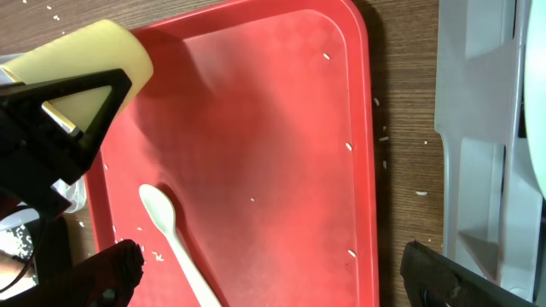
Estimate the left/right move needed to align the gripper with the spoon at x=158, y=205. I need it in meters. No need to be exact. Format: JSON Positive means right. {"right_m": -0.11}
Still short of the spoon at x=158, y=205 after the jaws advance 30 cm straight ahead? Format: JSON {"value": false}
